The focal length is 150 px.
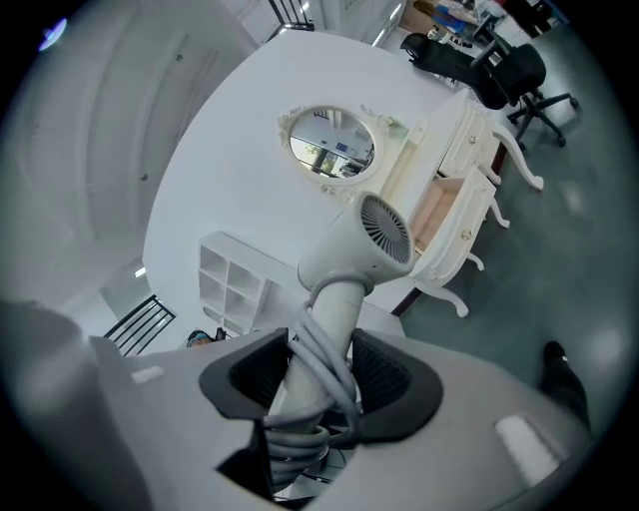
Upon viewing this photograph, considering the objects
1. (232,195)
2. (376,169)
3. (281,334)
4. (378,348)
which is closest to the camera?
(378,348)

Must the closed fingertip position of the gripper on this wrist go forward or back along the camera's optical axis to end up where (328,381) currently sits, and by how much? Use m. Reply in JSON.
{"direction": "back", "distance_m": 0.032}

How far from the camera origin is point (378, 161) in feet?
2.61

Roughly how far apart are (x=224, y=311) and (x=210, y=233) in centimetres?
75.3

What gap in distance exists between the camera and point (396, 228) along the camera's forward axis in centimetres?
11.3

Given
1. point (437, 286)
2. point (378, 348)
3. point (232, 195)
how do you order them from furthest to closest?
point (232, 195) > point (437, 286) > point (378, 348)

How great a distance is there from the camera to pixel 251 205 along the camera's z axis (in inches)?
41.46

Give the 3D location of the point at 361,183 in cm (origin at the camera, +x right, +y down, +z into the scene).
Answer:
(25.9, -44.2, 86.2)

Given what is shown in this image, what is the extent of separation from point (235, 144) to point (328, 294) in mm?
1283

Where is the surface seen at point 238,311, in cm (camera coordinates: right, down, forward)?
(-80.3, 56.3, 132.0)

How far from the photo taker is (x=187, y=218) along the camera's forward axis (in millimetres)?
1172

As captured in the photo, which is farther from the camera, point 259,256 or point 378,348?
point 259,256

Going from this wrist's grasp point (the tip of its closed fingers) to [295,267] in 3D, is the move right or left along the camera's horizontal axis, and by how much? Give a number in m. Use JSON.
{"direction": "left", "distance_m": 0.199}

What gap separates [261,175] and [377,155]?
78.3 centimetres

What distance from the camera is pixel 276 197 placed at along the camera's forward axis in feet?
3.30

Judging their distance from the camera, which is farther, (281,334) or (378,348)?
(281,334)

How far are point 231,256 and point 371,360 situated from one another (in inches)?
45.71

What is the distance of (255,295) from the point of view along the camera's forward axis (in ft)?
3.72

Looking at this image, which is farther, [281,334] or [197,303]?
[197,303]

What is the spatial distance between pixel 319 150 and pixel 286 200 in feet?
1.33

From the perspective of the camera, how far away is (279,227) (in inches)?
43.25

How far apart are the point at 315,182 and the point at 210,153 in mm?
899

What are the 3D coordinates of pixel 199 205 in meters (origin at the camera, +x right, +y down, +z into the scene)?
(-1.084, -0.445, 1.103)

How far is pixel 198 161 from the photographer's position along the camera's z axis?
0.93 metres

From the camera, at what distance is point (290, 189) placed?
0.97 meters

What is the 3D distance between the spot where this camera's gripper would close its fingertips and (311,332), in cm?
1.2

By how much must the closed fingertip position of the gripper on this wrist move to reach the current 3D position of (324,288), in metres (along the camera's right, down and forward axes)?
(0.011, -0.028, 0.001)
